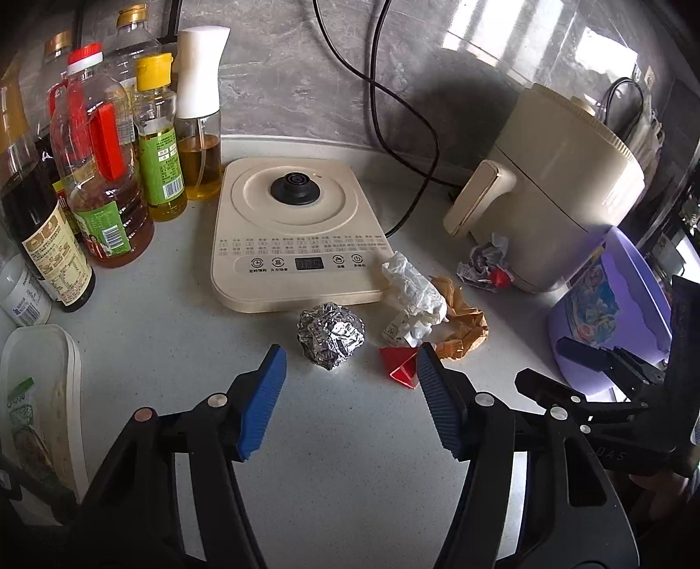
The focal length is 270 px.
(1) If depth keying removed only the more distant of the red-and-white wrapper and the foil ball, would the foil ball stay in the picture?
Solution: yes
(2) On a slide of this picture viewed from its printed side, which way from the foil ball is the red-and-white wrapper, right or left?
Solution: right
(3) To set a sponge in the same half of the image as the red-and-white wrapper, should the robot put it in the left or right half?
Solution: right
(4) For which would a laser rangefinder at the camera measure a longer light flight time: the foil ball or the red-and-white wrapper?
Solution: the red-and-white wrapper
